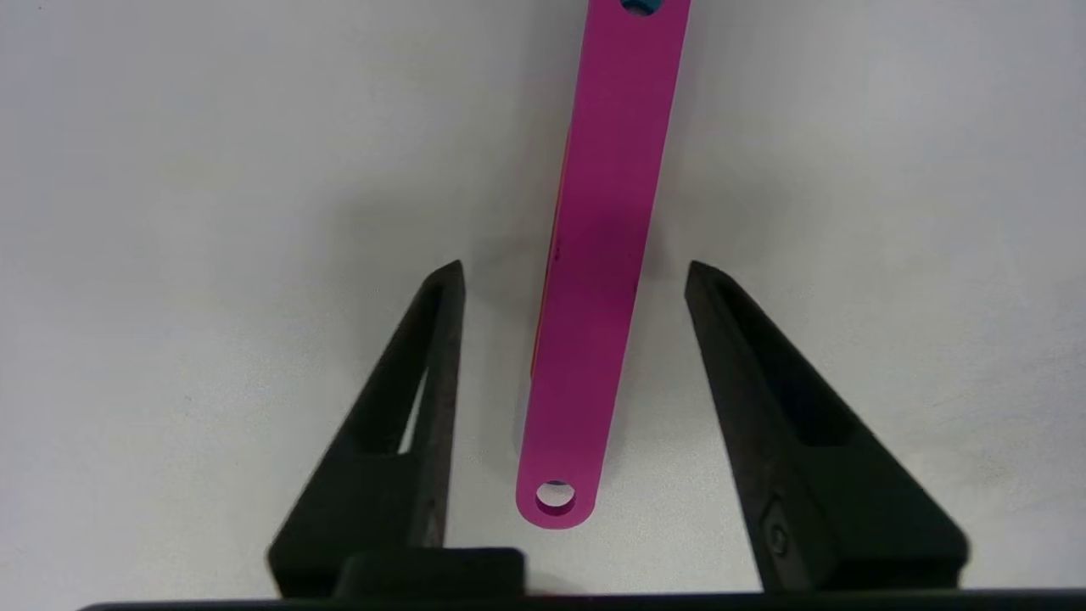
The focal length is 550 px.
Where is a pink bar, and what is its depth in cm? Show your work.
Pixel: (631, 47)
Endpoints: (549, 252), (640, 268)
Apparent size = √((640 − 549)² + (268 − 252)²) = 92 px
Actual size ≈ 1.9 cm
Depth = focal length × actual size ÷ apparent size = 550 × 1.9 ÷ 92 = 11.4 cm
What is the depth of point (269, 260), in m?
0.132
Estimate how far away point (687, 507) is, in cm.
14.6
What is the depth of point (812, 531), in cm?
6.8
